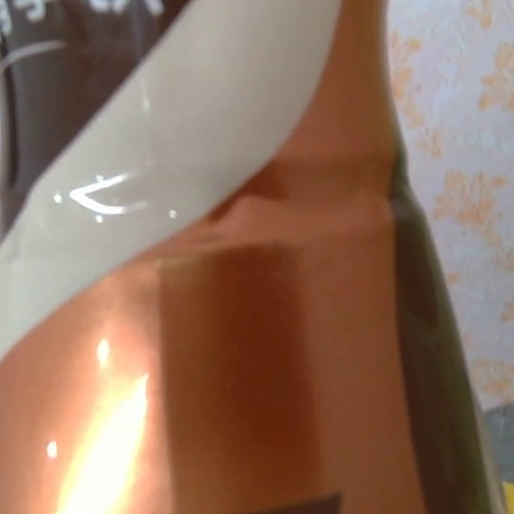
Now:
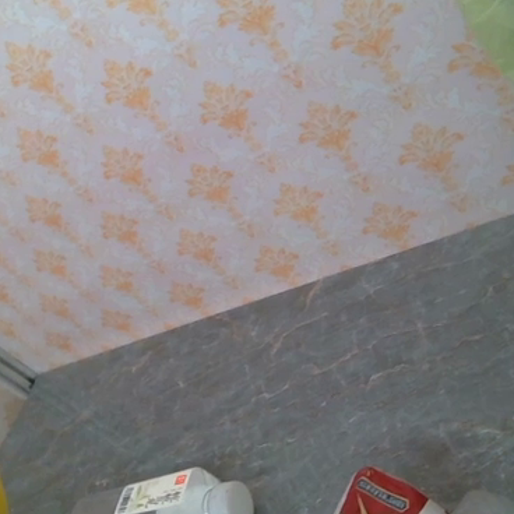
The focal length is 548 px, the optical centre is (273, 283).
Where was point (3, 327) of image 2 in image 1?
hidden
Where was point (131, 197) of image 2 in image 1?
hidden
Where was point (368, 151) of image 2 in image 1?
[468, 310]
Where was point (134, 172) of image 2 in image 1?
hidden
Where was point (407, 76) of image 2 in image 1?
[509, 240]
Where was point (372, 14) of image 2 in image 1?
[473, 188]
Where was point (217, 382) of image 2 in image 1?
out of view
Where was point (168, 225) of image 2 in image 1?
hidden
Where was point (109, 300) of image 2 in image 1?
hidden
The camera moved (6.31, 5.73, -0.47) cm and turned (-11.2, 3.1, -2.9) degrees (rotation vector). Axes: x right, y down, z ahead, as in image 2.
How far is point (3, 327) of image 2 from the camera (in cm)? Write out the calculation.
In image 1: hidden, so can't triangulate
Depth by eye ≈ 86.7 cm
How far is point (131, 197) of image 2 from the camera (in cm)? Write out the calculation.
In image 1: hidden, so can't triangulate
Depth by eye ≈ 60.4 cm
